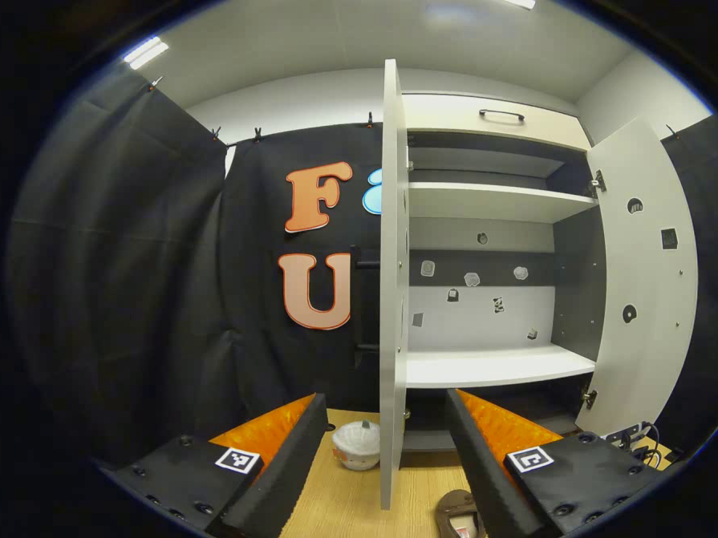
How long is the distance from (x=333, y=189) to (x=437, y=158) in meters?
0.455

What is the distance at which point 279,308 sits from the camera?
3.270 feet

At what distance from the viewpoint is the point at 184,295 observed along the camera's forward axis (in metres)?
0.829

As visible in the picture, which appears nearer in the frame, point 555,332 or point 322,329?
point 555,332

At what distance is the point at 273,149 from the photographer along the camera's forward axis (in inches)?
43.04

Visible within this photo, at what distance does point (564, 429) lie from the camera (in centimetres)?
36.9

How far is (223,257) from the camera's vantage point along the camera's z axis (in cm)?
103.9

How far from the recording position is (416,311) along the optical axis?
763 millimetres

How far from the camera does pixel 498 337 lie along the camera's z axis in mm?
701

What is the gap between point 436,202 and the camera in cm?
61.2

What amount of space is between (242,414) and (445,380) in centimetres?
90.4

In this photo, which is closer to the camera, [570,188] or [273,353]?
[570,188]

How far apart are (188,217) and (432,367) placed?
1085mm

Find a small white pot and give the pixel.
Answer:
[357, 445]

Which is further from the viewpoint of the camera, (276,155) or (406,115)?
(276,155)

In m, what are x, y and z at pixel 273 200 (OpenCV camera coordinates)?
(-0.377, -0.338, 1.048)

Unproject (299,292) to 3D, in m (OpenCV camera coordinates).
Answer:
(-0.232, 0.101, 0.974)

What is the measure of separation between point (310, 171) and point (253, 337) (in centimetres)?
83.8
